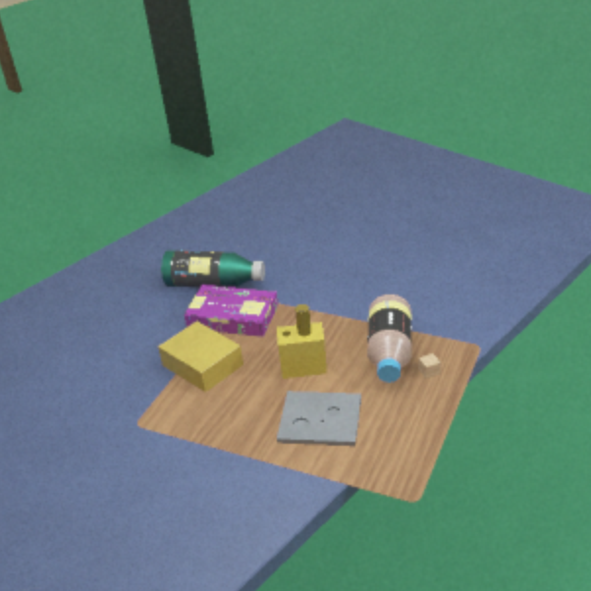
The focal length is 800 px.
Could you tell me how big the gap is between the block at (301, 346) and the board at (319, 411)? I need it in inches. 1.3
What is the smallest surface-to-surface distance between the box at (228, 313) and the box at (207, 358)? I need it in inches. 0.9
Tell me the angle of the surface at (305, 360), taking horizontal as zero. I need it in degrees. 90
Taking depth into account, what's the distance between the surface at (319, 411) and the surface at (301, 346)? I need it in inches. 3.6
